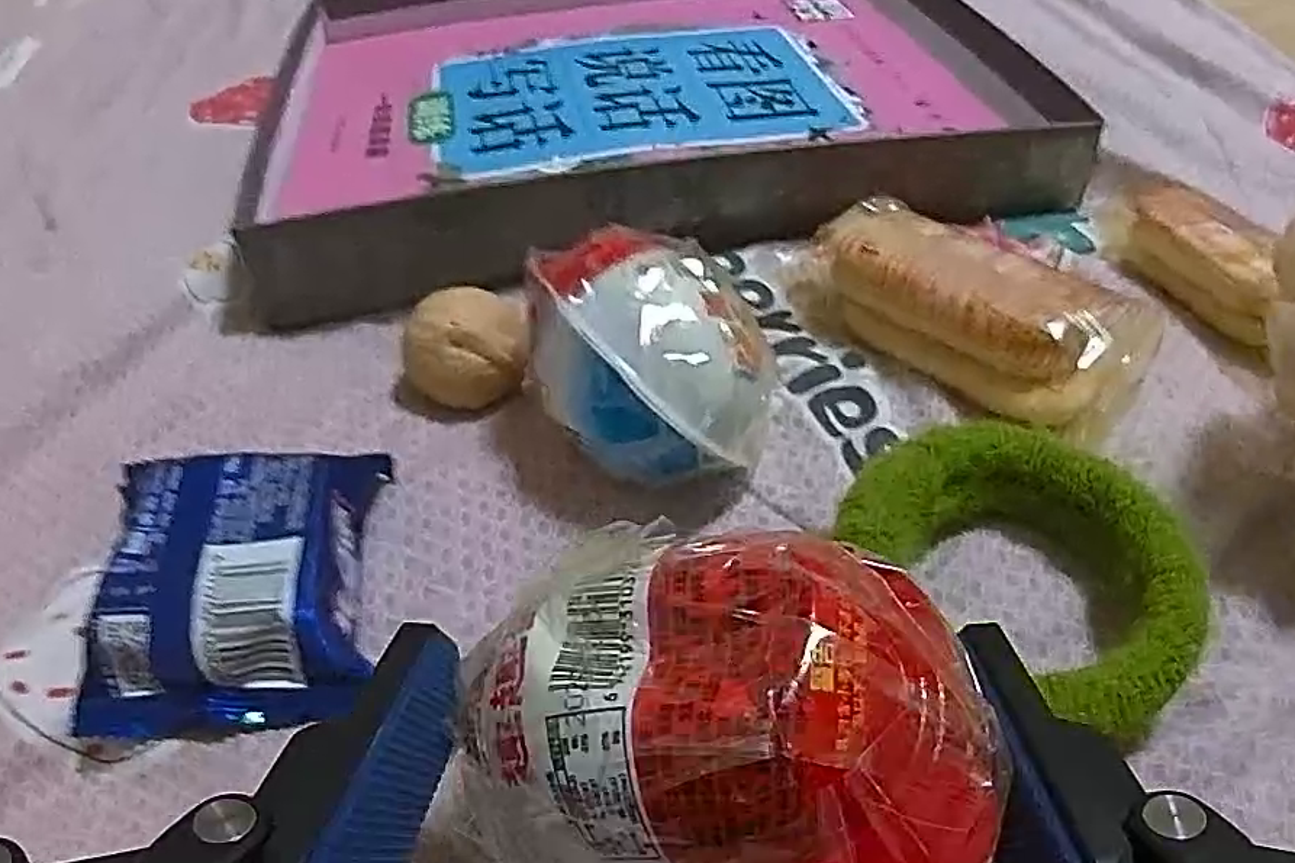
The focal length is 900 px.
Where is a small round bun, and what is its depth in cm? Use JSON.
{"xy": [466, 348], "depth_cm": 22.7}
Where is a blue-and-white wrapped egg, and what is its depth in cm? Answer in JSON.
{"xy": [651, 356], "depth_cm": 18.6}
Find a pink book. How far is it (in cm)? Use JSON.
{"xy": [637, 95], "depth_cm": 35.7}
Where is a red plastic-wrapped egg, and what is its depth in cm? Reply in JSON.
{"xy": [738, 725], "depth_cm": 9.0}
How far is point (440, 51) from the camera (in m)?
0.399
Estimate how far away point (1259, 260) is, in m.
0.234
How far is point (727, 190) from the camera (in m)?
0.278
